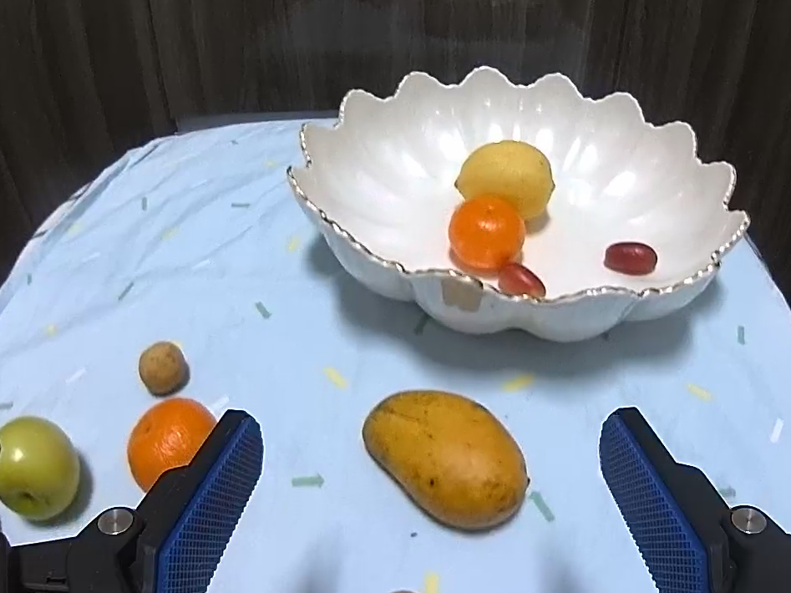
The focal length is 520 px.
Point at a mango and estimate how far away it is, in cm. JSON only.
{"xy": [447, 460], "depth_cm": 18.7}
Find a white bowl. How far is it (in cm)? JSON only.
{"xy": [388, 193], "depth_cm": 36.9}
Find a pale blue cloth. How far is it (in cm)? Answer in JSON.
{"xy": [223, 268], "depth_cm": 31.7}
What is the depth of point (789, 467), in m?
0.198
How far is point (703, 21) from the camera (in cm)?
51.2
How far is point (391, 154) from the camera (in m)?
0.383
